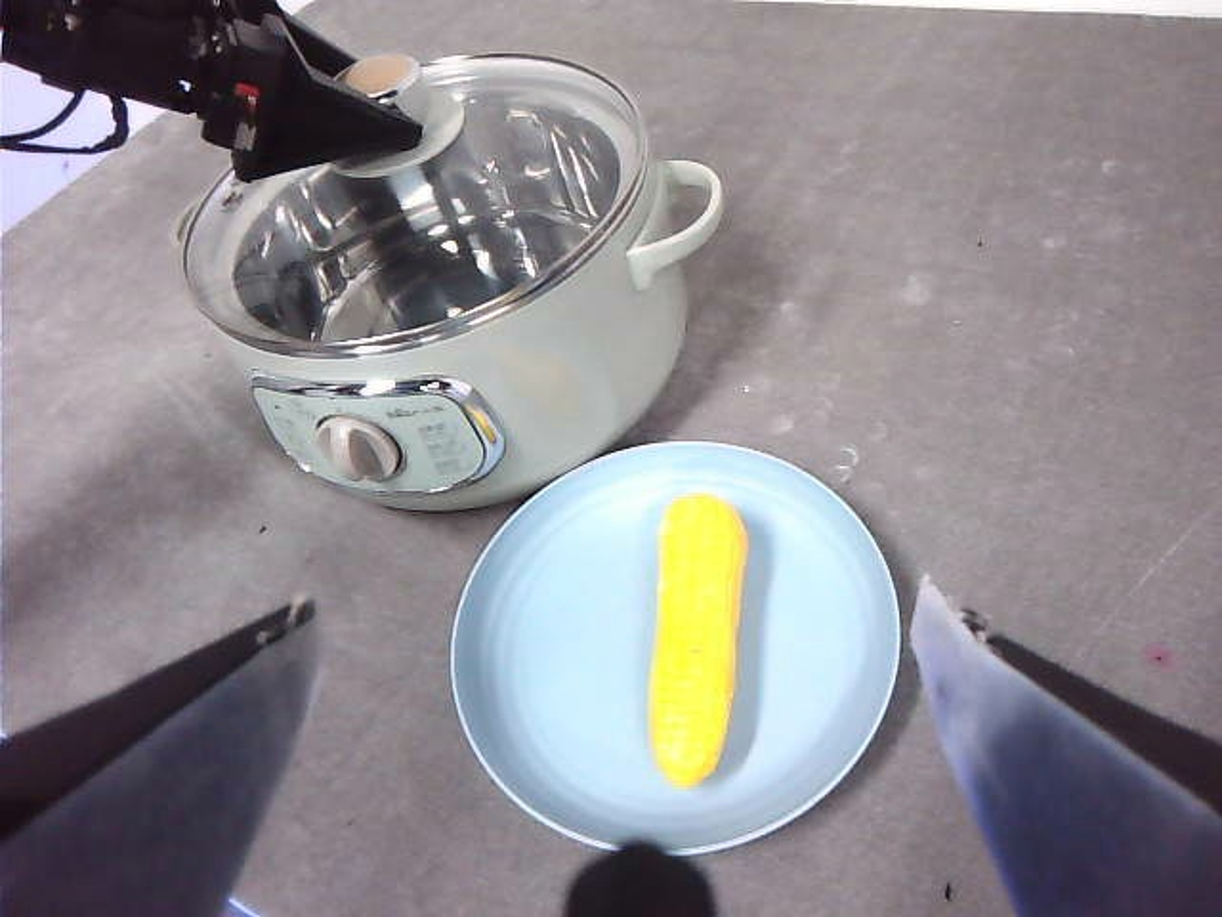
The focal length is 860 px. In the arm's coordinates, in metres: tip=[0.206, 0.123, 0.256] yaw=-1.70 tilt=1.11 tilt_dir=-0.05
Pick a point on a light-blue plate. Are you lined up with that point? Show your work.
Light-blue plate: pixel (554, 625)
Spot straight below the gripper: below the image
Offset right in the image ≈ -0.069 m
Offset up in the image ≈ 0.145 m
Image right, in the arm's axes = (cos(yaw), sin(yaw)) = (cos(-1.70), sin(-1.70)) = (-0.129, -0.992)
Image up, in the arm's axes = (-sin(yaw), cos(yaw)) = (0.992, -0.129)
Move = offset right × image right + offset up × image up = -0.069 × (-0.129, -0.992) + 0.145 × (0.992, -0.129) = (0.153, 0.050) m
Target = tip + move = (0.206, 0.123) + (0.153, 0.050) = (0.359, 0.173) m
Distance to move = √(0.153² + 0.050²) = 0.161 m
Lined up (within 0.02 m)? 0.161 ≥ 0.02, so no
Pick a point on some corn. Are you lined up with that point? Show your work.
Corn: pixel (701, 535)
Spot straight below the gripper: below the image
Offset right in the image ≈ 0.005 m
Offset up in the image ≈ 0.164 m
Image right, in the arm's axes = (cos(yaw), sin(yaw)) = (cos(-1.70), sin(-1.70)) = (-0.129, -0.992)
Image up, in the arm's axes = (-sin(yaw), cos(yaw)) = (0.992, -0.129)
Move = offset right × image right + offset up × image up = 0.005 × (-0.129, -0.992) + 0.164 × (0.992, -0.129) = (0.162, -0.026) m
Target = tip + move = (0.206, 0.123) + (0.162, -0.026) = (0.368, 0.097) m
Distance to move = √(0.162² + (-0.026)²) = 0.164 m
Lined up (within 0.02 m)? 0.164 ≥ 0.02, so no
